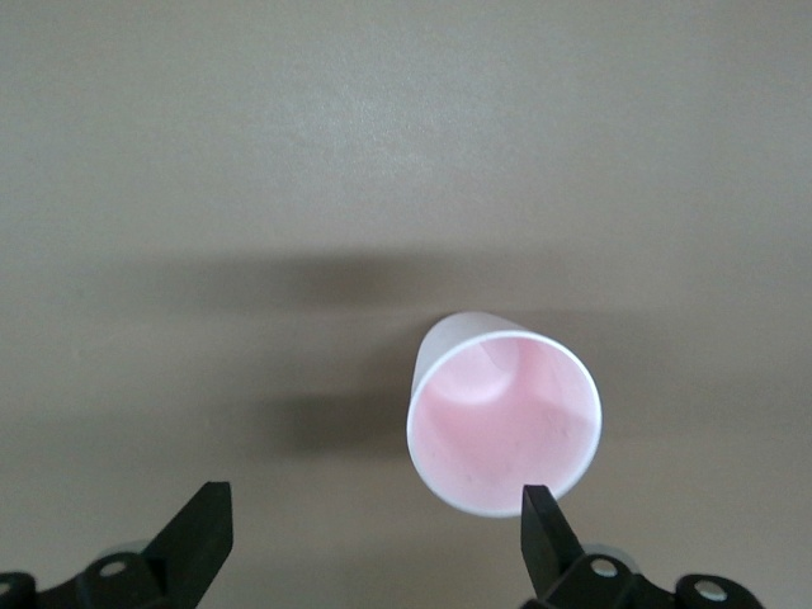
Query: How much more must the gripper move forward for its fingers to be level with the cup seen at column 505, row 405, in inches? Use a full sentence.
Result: Counting only the direction the gripper points, the cup seen at column 505, row 405 is ahead of the jaw tips by 3.5 inches.
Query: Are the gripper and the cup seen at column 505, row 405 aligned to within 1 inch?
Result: no
